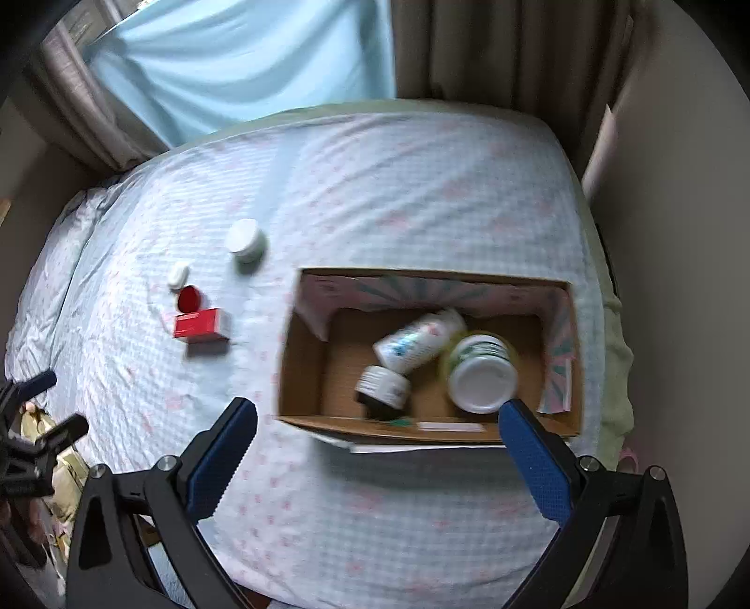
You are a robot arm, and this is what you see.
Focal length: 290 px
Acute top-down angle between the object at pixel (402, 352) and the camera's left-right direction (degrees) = 27
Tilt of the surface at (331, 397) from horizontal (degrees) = 2
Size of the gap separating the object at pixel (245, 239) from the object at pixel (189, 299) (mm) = 89
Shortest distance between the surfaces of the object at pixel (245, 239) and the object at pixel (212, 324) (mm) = 98
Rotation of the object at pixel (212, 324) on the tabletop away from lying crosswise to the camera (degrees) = 4
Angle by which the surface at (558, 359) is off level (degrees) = 90
